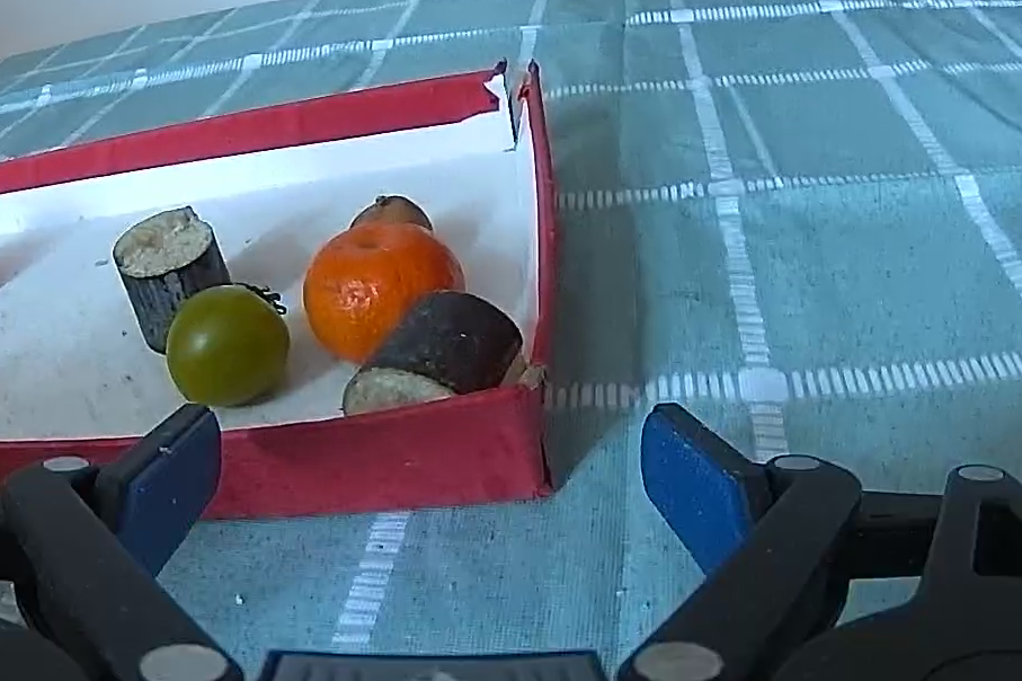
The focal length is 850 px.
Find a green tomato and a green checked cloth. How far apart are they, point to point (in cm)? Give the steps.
Green tomato: pixel (230, 338), depth ≈ 22.0 cm
Green checked cloth: pixel (900, 211), depth ≈ 25.4 cm
Difference in the image plane ≈ 21.5 cm
Depth difference = 25.4 - 22.0 = 3.4 cm
Distance = √(difference in the image plane² + depth difference²) = √(21.5² + 3.4²) = 21.8 cm
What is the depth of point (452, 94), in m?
0.335
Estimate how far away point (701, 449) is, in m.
0.110
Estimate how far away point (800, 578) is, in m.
0.066
